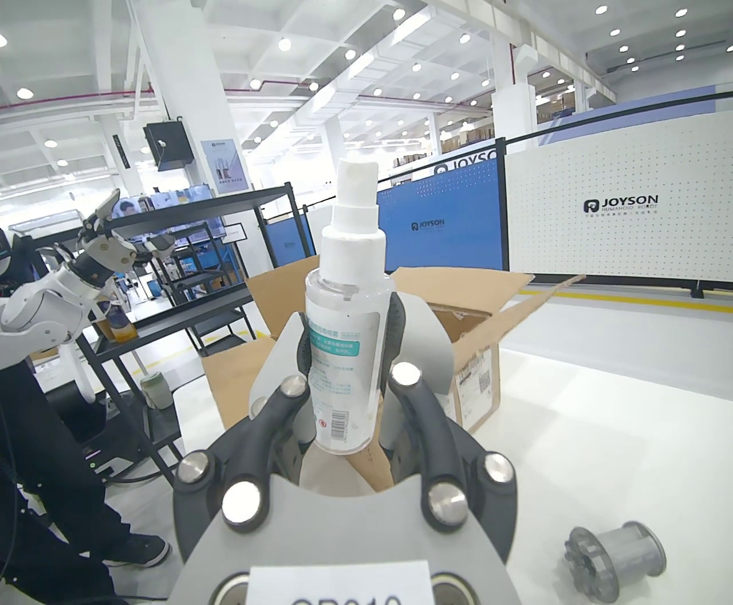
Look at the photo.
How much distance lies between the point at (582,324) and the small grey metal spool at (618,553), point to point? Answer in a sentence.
The point at (582,324) and the small grey metal spool at (618,553) sit about 69.9 inches from each other.

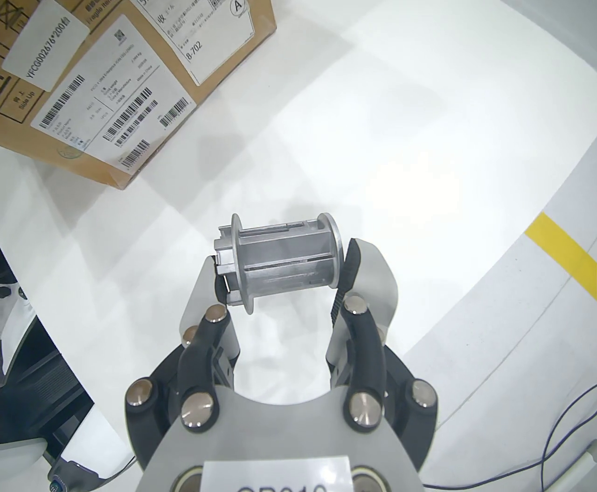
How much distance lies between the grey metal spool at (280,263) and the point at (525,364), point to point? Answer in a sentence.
The grey metal spool at (280,263) and the point at (525,364) sit about 39.3 inches from each other.

